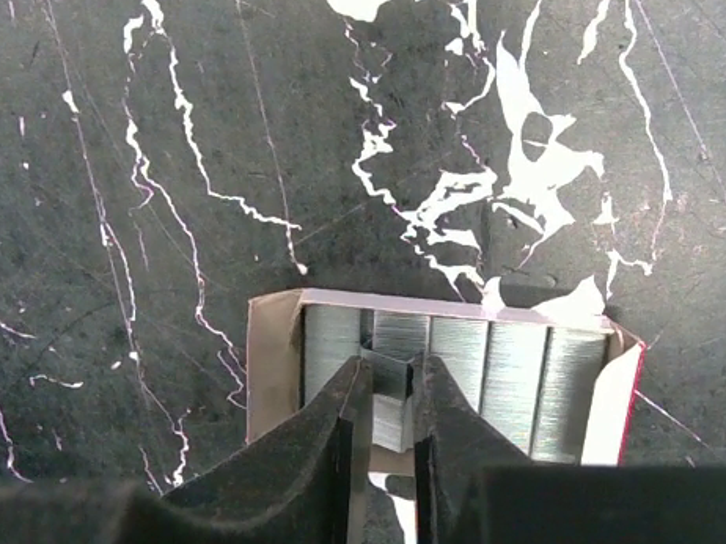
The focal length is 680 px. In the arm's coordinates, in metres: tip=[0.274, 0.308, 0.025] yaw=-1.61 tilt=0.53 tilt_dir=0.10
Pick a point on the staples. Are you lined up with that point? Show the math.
Staples: pixel (392, 411)
Spot straight below the gripper: (391, 363)
Error right in the picture: about 0.000 m
Error up in the picture: about -0.011 m
Picture right, in the arm's axes = (cos(yaw), sin(yaw)) = (cos(-1.61), sin(-1.61)) = (-0.039, -0.999)
Picture up, in the arm's axes = (-sin(yaw), cos(yaw)) = (0.999, -0.039)
Move = error right * picture right + error up * picture up = 0.000 * (-0.039, -0.999) + (-0.011) * (0.999, -0.039) = (-0.011, 0.000) m
New position = tip + move = (0.274, 0.308) + (-0.011, 0.000) = (0.263, 0.308) m
Distance to move = sqrt((-0.011)^2 + 0.000^2) = 0.011 m
Lined up (within 0.02 m)? 0.011 < 0.02, so yes
